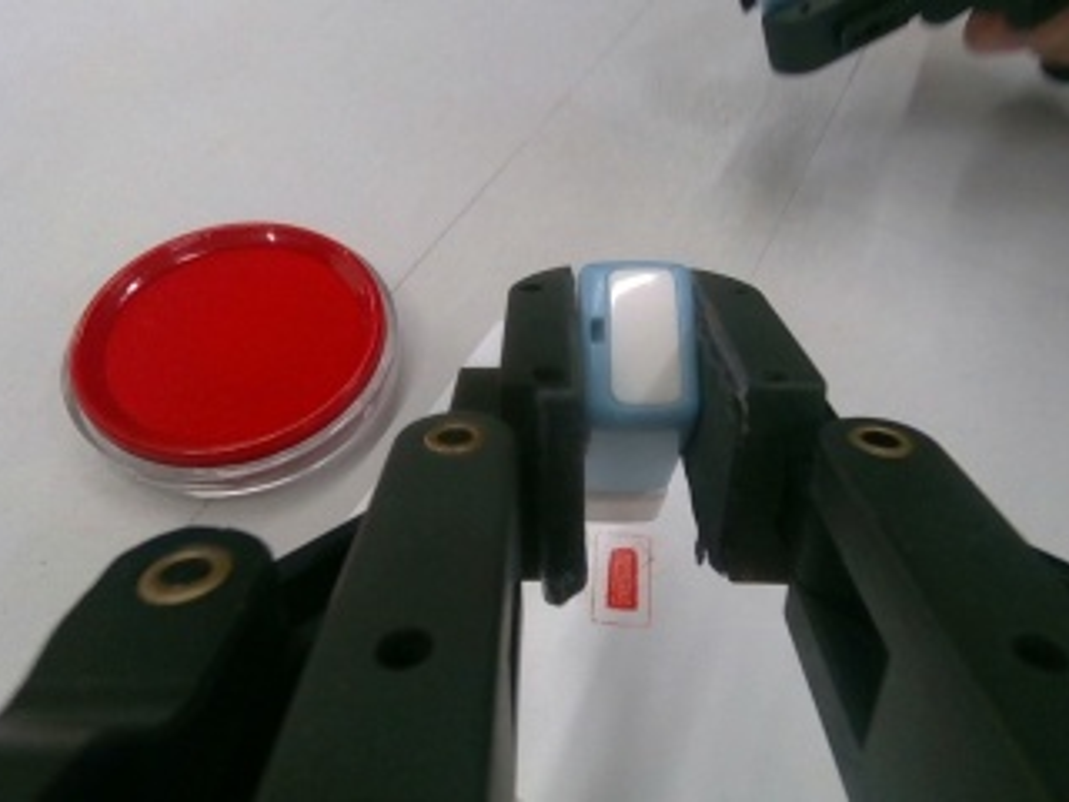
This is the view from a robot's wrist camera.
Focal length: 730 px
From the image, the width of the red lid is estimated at 0.075 meters.
